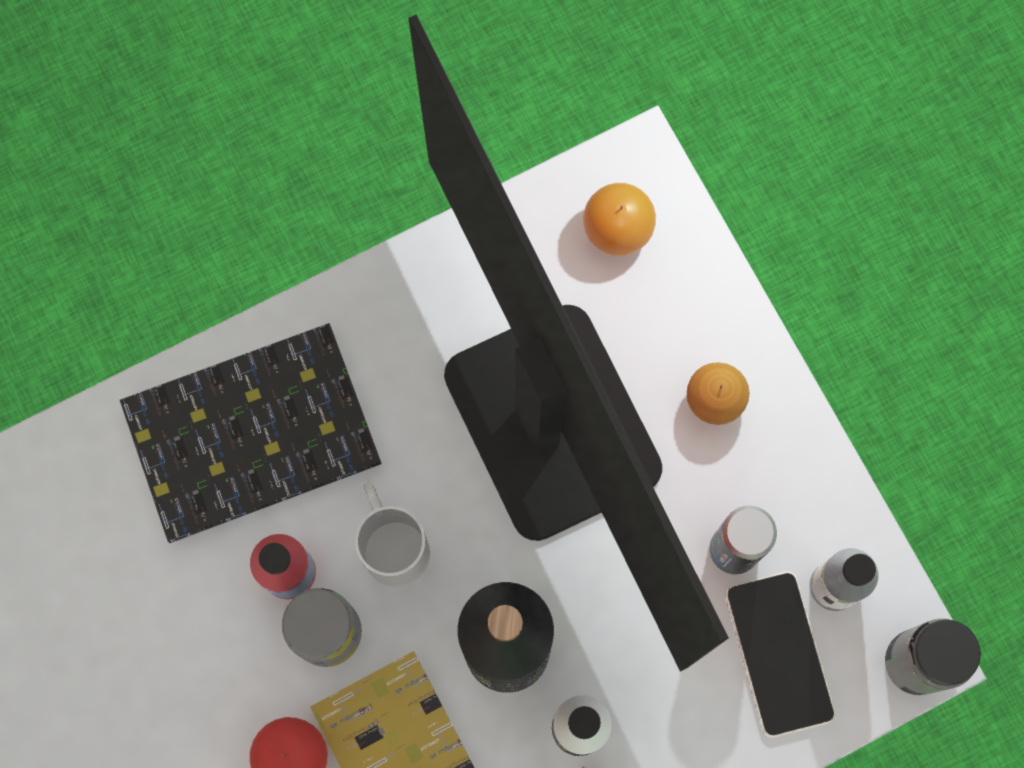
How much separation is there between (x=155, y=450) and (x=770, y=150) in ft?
3.74

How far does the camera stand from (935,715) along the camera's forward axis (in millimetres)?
2468

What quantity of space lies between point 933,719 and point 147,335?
48.28 inches

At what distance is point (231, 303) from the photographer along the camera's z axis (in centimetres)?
260.0

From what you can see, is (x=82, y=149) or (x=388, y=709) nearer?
(x=388, y=709)

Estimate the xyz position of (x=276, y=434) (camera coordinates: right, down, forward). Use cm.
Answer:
(-24.8, 5.3, 190.3)

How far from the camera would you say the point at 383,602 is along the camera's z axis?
1876 millimetres

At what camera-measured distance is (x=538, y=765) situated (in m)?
1.84

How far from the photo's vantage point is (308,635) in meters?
1.77

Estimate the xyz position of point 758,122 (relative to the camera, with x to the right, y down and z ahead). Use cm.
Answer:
(36.3, -38.5, 265.7)

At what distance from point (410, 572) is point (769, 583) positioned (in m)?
0.38

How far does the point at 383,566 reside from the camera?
188.1cm

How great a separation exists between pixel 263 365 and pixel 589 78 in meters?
0.95

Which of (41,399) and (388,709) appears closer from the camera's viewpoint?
(388,709)

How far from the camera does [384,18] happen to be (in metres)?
2.70

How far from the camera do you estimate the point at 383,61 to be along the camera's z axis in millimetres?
2681
